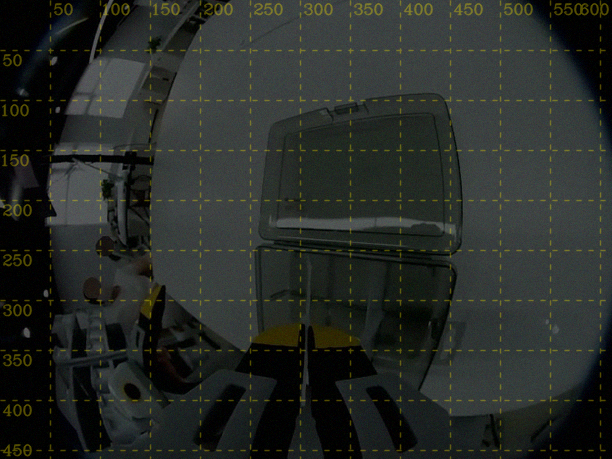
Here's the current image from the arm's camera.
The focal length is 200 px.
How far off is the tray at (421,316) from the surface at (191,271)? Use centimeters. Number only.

39.6

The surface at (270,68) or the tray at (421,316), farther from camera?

surface at (270,68)

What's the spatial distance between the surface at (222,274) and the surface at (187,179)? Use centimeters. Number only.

21.8

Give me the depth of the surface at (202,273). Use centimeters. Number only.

33.2

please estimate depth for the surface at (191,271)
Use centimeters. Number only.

35.9

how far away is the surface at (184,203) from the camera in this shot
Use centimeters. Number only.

36.3

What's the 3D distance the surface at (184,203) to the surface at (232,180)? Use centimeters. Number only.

17.7

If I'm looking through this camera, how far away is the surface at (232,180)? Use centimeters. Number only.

26.7

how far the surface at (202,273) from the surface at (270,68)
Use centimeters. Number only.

36.4

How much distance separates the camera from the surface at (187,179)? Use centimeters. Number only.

35.6

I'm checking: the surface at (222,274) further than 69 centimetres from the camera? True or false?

false

